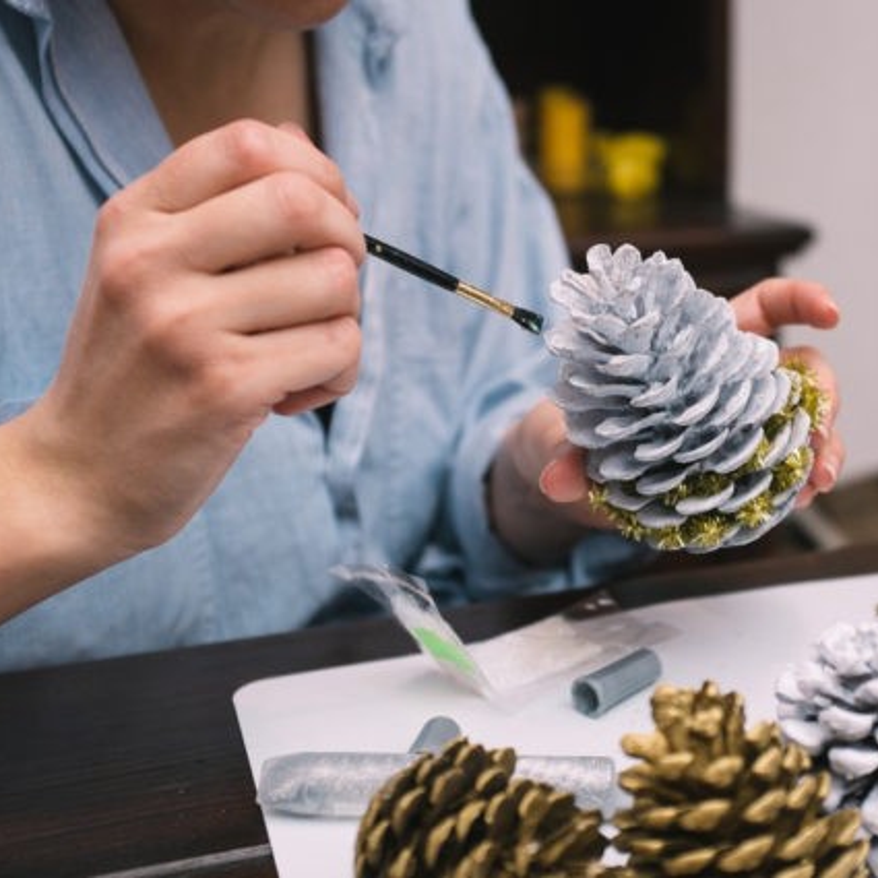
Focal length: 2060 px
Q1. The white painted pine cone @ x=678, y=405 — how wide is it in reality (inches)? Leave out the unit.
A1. 2.3

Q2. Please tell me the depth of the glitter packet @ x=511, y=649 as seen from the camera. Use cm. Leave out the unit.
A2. 58.5

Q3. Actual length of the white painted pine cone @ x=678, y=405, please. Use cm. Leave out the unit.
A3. 8.7

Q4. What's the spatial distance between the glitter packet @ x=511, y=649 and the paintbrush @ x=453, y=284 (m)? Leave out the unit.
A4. 0.105

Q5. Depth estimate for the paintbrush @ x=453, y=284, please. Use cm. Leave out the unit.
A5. 57.9

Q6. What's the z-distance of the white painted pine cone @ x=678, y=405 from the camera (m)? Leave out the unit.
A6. 0.540

